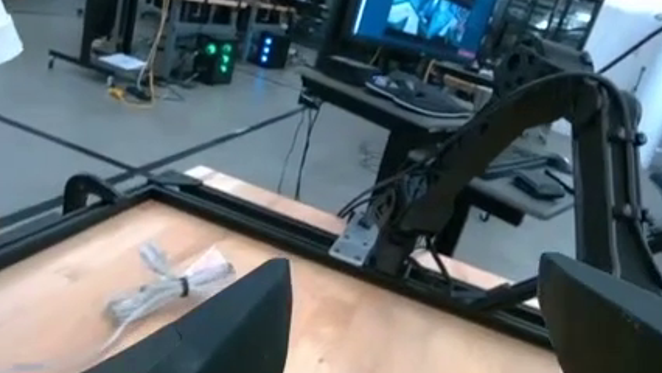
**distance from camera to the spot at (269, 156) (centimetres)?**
371cm

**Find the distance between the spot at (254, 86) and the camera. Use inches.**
218in

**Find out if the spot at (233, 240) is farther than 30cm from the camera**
yes

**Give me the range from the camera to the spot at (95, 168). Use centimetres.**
283cm

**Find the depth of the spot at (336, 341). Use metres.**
0.56m

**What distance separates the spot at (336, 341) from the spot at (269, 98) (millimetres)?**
4856mm

